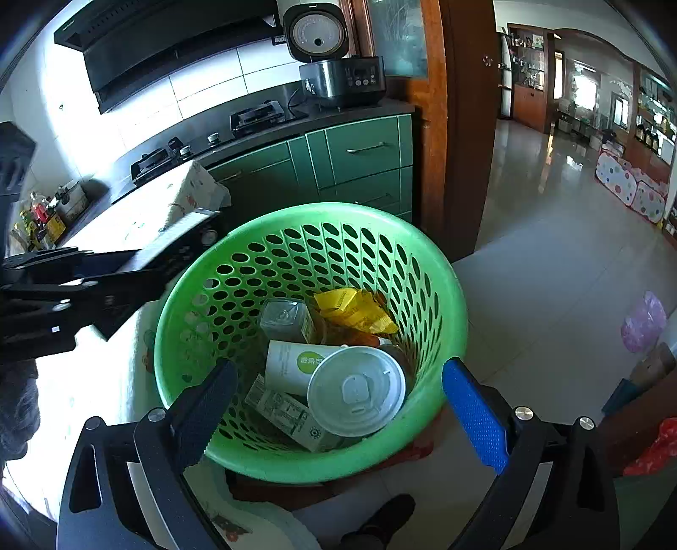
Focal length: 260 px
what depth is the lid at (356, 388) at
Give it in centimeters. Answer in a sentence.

Seen from the camera, the lid at (356, 388) lies at a depth of 23.8 centimeters.

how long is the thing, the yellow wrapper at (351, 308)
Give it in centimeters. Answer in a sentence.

At its longest, the yellow wrapper at (351, 308) measures roughly 10.2 centimeters.

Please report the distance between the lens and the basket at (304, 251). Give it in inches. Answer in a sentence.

The z-distance from the camera to the basket at (304, 251) is 12.6 inches.

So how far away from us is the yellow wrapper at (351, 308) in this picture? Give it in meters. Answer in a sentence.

Relative to the camera, the yellow wrapper at (351, 308) sits at a depth of 0.301 meters.

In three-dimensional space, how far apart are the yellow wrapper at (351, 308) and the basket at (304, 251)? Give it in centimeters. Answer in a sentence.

Measured point to point, the yellow wrapper at (351, 308) and the basket at (304, 251) are 9.1 centimeters apart.

